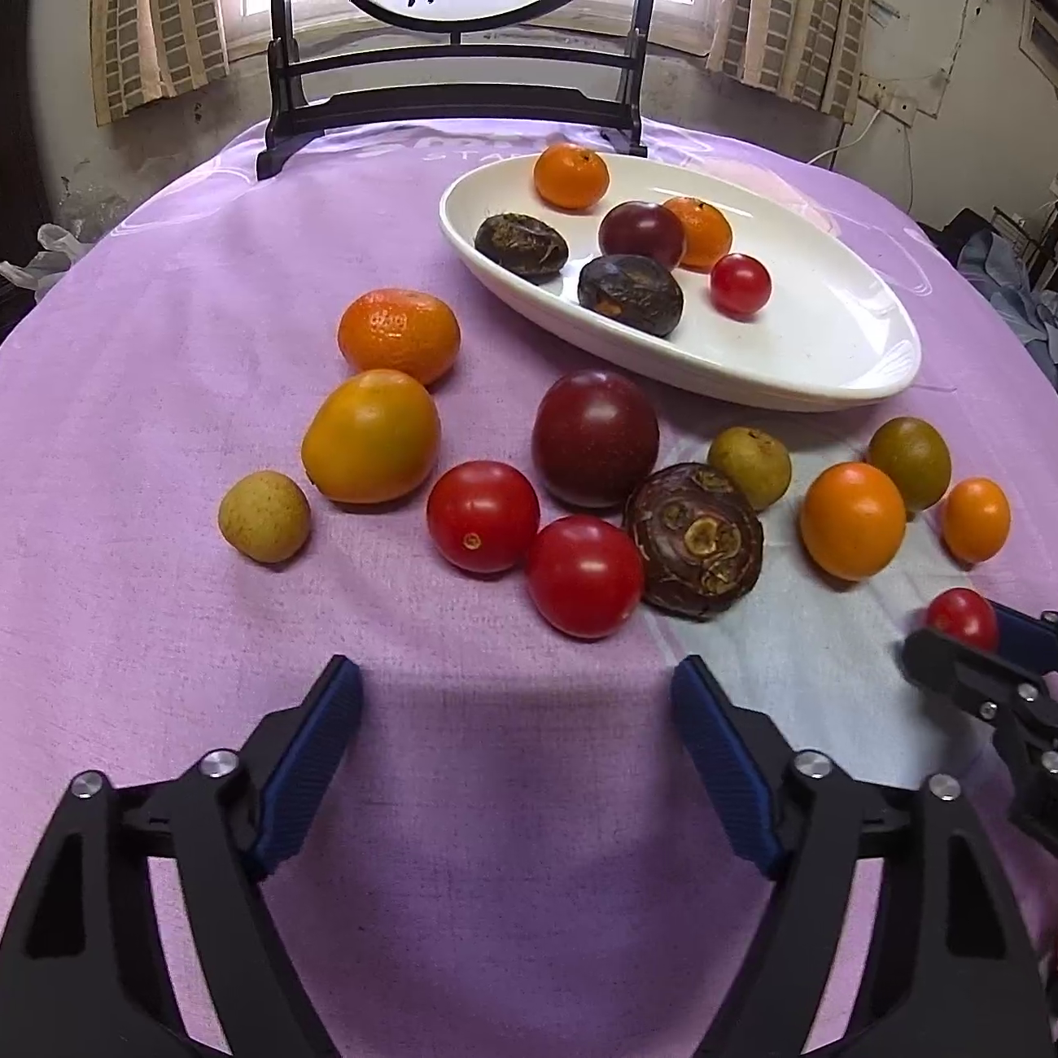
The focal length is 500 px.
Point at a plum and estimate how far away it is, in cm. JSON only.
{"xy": [594, 438], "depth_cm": 13.1}
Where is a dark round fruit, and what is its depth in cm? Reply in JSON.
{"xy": [694, 539], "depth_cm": 12.5}
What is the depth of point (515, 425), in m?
0.168
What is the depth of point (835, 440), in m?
0.178
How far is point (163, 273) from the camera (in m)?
0.216
